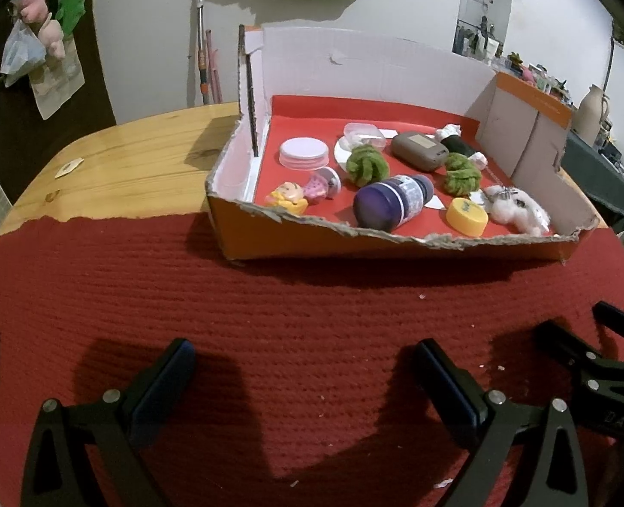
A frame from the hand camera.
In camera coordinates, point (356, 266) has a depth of 5.4 inches.
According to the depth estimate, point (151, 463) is 2.7 inches from the camera.
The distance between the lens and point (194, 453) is 2.9 inches.
